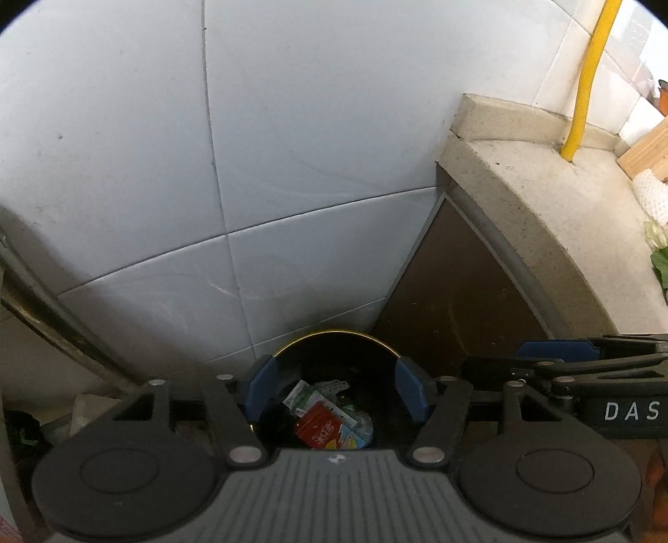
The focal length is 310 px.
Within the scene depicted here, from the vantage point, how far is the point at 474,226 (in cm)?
28.3

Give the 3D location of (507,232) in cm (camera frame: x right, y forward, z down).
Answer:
(14.1, 22.8, -4.7)

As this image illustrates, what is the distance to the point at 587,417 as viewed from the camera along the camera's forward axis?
7.2cm

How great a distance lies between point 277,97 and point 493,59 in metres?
0.19

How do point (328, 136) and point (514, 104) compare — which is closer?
point (328, 136)

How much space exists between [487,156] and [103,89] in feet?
0.92

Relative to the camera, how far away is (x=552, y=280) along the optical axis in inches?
7.86

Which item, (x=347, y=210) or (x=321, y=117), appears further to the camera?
(x=347, y=210)

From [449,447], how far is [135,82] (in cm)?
19.7

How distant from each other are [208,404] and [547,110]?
16.66 inches

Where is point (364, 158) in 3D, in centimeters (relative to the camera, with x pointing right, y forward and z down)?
(2.2, 23.6, -10.5)

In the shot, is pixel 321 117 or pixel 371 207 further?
pixel 371 207

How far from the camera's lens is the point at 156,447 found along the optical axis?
5.5 cm

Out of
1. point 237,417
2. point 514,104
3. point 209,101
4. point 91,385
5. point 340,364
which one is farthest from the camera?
point 340,364

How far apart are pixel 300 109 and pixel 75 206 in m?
0.16

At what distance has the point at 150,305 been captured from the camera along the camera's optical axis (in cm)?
25.7

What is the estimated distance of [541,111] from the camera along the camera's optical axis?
0.25 m

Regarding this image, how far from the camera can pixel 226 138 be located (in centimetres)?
16.8

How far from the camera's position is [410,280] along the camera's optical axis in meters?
0.43

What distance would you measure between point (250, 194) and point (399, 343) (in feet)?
1.26

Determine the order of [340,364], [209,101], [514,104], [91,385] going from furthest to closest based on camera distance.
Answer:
[340,364]
[91,385]
[514,104]
[209,101]

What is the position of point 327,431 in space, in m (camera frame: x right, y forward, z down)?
(-0.014, 0.471, 0.231)

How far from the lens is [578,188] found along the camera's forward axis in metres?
0.25
